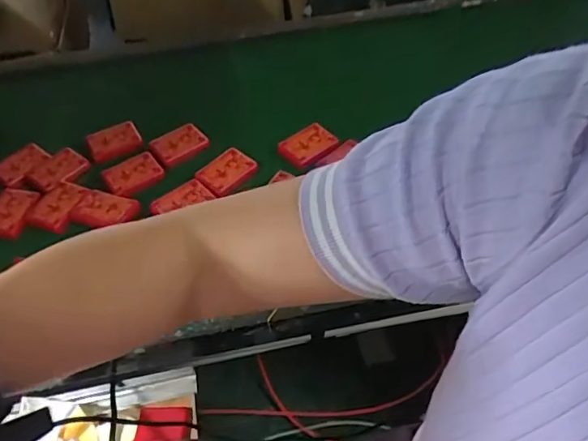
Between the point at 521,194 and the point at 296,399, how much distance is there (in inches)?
48.35

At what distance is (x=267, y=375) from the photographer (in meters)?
1.281

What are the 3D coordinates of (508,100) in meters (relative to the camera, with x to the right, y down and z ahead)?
(0.091, -0.051, 0.221)

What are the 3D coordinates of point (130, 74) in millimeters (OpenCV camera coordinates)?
(-323, -290, 1034)

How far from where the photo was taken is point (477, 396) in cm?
24.7

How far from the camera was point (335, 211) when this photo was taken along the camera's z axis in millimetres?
272

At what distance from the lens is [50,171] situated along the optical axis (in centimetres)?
76.3

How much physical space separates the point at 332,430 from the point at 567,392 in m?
1.128

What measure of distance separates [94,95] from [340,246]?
39.11 inches

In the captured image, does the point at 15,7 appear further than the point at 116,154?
Yes

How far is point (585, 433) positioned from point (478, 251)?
0.082 metres

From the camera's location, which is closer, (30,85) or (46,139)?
(30,85)

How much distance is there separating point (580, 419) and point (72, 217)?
0.653 meters

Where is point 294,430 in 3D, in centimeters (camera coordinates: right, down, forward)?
(0.2, 50.2, 124.9)

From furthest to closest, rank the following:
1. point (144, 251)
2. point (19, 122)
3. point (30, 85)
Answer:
point (19, 122), point (30, 85), point (144, 251)

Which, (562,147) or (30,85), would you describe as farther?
(30,85)

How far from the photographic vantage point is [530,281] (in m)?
0.219

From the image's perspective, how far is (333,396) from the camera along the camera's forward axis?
1367 millimetres

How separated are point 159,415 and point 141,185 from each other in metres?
0.322

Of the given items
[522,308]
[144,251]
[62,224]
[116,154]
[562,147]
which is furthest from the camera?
[116,154]

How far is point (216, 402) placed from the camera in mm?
1255

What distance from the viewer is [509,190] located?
21.6cm

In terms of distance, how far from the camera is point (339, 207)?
271 millimetres
